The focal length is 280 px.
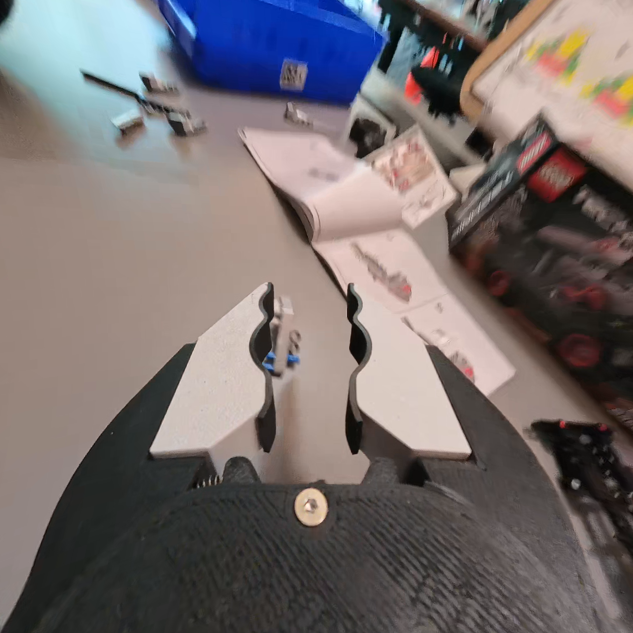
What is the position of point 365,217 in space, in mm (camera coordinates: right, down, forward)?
(52, -106, 300)

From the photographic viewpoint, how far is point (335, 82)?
44.6 cm

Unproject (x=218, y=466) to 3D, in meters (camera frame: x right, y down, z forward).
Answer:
(-0.023, 0.034, 0.065)

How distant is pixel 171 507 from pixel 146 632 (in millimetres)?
15

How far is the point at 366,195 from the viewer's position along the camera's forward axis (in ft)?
1.00

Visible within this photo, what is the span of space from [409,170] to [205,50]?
298 millimetres

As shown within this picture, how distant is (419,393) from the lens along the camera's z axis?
0.252 feet

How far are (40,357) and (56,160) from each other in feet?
0.59

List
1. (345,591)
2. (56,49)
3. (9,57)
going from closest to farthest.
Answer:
(345,591), (9,57), (56,49)

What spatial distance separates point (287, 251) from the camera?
0.26 metres

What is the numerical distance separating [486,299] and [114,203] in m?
0.38

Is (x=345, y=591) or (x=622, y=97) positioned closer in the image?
(x=345, y=591)

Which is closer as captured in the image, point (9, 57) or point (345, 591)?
point (345, 591)

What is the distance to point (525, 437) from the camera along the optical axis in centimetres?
24.0

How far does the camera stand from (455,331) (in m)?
0.28

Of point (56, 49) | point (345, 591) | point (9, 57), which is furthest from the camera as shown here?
point (56, 49)

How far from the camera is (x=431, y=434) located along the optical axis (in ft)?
0.22

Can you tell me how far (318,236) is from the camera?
27.1 centimetres

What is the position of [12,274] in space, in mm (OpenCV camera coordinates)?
(-190, -27, 172)

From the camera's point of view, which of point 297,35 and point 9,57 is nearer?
point 9,57

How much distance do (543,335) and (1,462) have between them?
0.43m

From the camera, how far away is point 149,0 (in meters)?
0.46

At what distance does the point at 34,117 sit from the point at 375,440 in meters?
0.38
